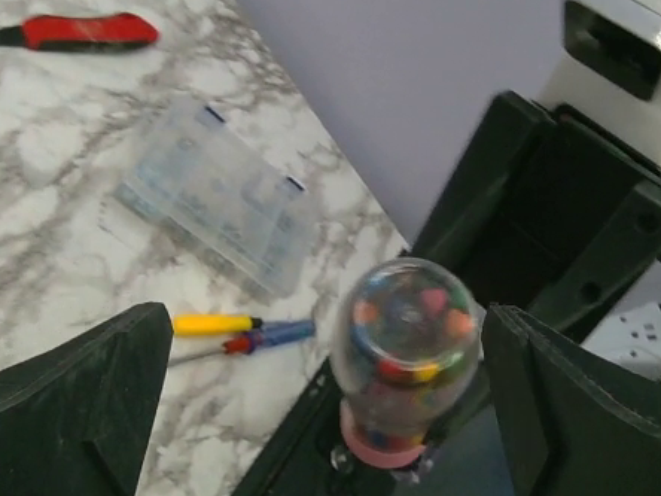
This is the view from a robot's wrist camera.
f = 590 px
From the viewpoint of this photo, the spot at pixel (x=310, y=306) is 26.5 inches away.
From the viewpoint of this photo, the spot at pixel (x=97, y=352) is 4.3 inches away.
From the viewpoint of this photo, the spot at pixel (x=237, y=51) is 30.1 inches away.
